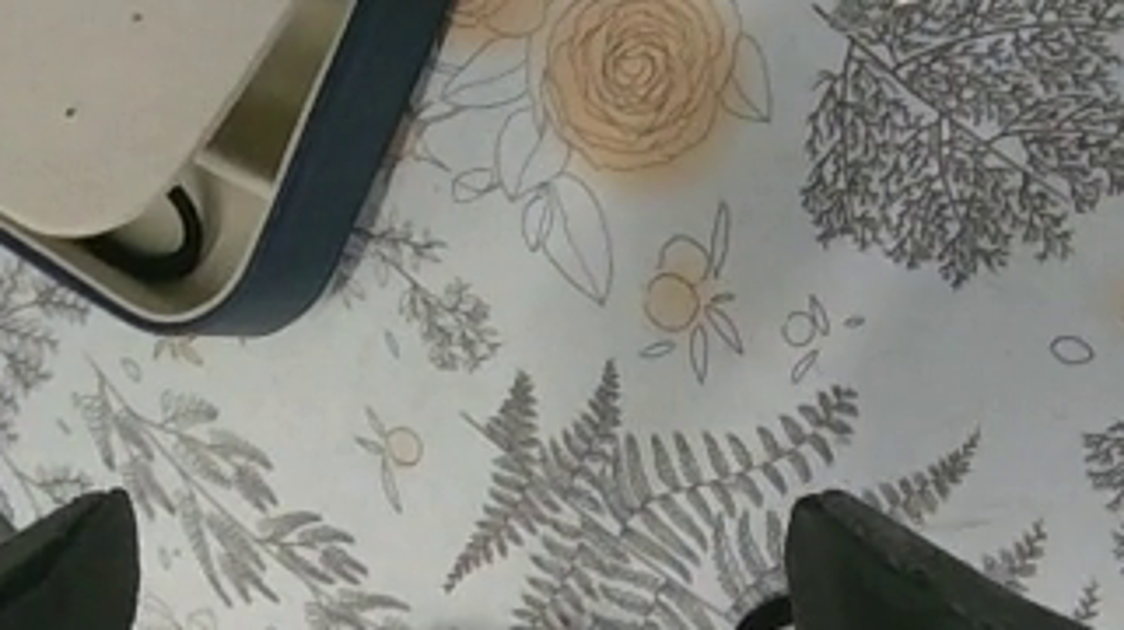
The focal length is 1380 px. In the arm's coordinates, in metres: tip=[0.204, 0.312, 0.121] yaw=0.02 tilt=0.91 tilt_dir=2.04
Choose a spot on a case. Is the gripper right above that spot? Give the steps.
Case: pixel (57, 54)
Spot straight below the gripper: (777, 411)
Error right in the picture ~ -0.109 m
Error up in the picture ~ 0.064 m
Picture right, in the arm's axes = (cos(yaw), sin(yaw)) = (cos(0.02), sin(0.02)) = (1.000, 0.020)
Picture up, in the arm's axes = (-sin(yaw), cos(yaw)) = (-0.020, 1.000)
Move = error right * picture right + error up * picture up = -0.109 * (1.000, 0.020) + 0.064 * (-0.020, 1.000) = (-0.110, 0.062) m
Goal = tip + move = (0.204, 0.312) + (-0.110, 0.062) = (0.094, 0.374) m
Length of the move = sqrt((-0.110)**2 + 0.062**2) = 0.126 m
Lined up (within 0.02 m)? 0.126 >= 0.02, so no
